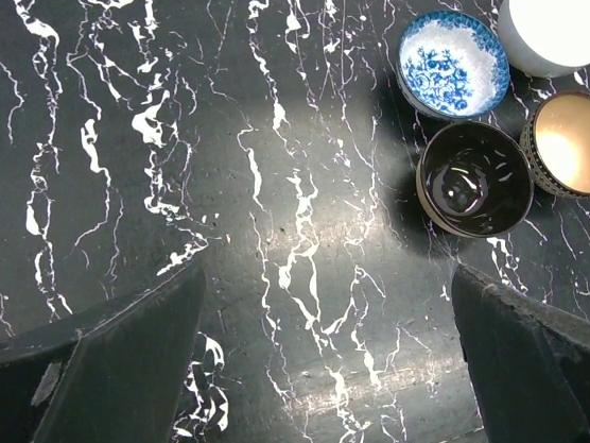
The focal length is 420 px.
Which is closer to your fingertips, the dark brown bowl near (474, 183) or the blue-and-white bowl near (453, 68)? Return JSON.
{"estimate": "dark brown bowl"}

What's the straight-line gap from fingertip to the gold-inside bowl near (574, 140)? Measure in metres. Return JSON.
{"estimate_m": 0.411}

